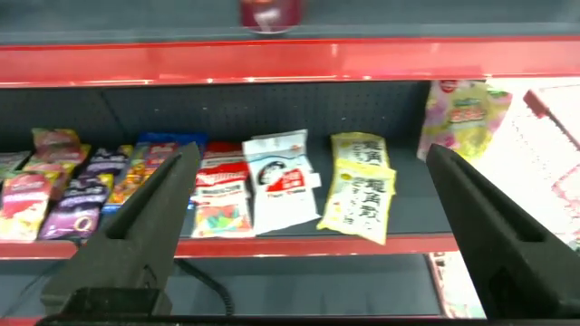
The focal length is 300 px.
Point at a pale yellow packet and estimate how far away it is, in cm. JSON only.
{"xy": [361, 193], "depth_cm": 64.3}
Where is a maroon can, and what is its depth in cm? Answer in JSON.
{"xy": [270, 16], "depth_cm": 28.0}
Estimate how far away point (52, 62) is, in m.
0.299
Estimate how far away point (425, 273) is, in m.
0.938
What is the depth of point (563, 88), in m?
0.587
